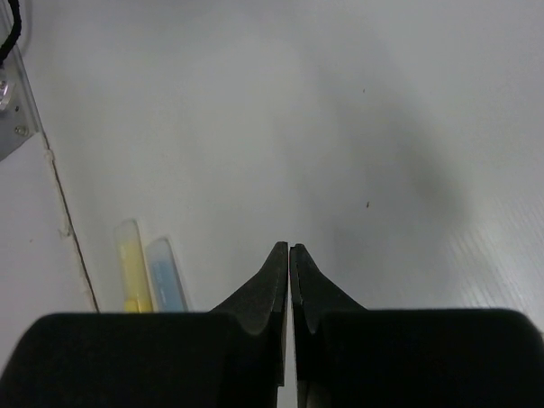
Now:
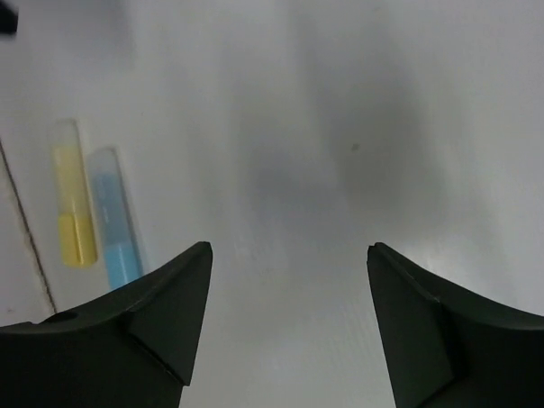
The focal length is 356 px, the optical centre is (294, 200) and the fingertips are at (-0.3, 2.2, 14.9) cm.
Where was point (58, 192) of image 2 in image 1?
[124, 281]
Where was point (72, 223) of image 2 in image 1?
[136, 307]
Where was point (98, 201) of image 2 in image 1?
[156, 284]
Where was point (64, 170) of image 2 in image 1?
[128, 262]
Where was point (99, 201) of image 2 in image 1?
[157, 284]
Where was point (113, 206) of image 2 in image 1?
[168, 287]
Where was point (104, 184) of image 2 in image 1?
[161, 269]
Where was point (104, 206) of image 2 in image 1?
[162, 288]
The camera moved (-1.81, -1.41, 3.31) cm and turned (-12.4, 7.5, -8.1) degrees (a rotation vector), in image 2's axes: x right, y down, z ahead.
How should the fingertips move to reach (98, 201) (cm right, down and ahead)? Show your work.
In image 1: (156, 284)
Lens distortion: small
Without the rotation = (156, 284) rotated by (12.4, -7.5, 8.1) degrees = (97, 184)
Shift in y = 184 - 201 = -17 px
Pixels from centre = 184 - 200 = -16 px
Depth = (focal length · move down - pixels from centre · move ahead) / shift = (356 · (-1.41) - (-16) · 3.31) / (-17) = (-501.96 - (-52.96)) / (-17) = -449 / (-17) = 26.4 cm
Right of the camera ≈ -14.7 cm
Down from the camera ≈ 0.0 cm
Offset = (right, down, depth) - fingertips = (-14.7, 0.0, 26.4) - (-0.3, 2.2, 14.9) = (-14.4, -2.2, 11.5) cm
Would closing now pinch that exact spot? no
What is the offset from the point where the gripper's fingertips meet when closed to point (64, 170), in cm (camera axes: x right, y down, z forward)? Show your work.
In image 1: (128, 262)
Lens distortion: small
Without the rotation = (128, 262) rotated by (12.4, -7.5, 8.1) degrees = (67, 157)
Shift in y = 157 - 170 = -13 px
Pixels from centre = 157 - 200 = -43 px
Depth = (focal length · move down - pixels from centre · move ahead) / shift = (356 · (-1.41) - (-43) · 3.31) / (-13) = (-501.96 - (-142.33)) / (-13) = -359.63 / (-13) = 27.7 cm
Right of the camera ≈ -18.2 cm
Down from the camera ≈ -2.4 cm
Offset = (right, down, depth) - fingertips = (-18.2, -2.4, 27.7) - (-0.3, 2.2, 14.9) = (-17.9, -4.6, 12.8) cm
Would closing now pinch that exact spot? no
